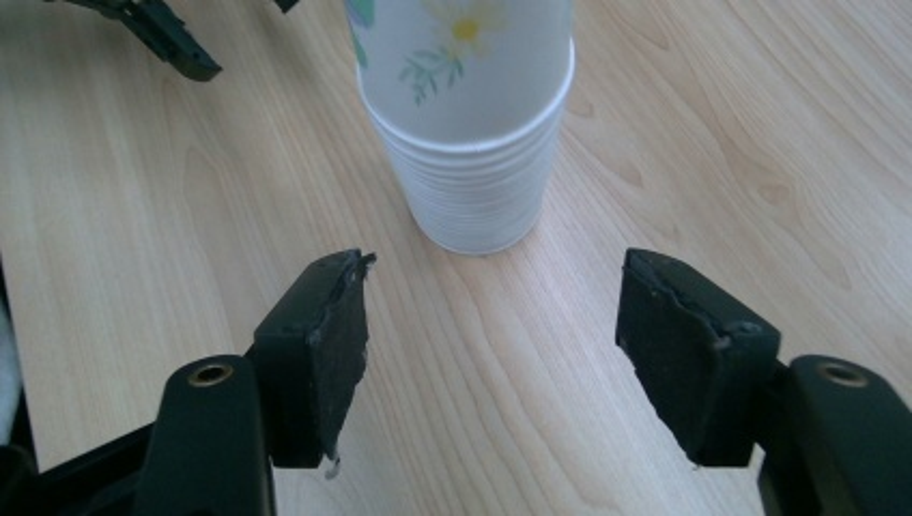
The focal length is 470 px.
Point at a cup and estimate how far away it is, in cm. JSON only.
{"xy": [463, 59], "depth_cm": 12.3}
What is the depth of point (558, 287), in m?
0.243
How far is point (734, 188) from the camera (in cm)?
25.0
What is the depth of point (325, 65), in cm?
29.5
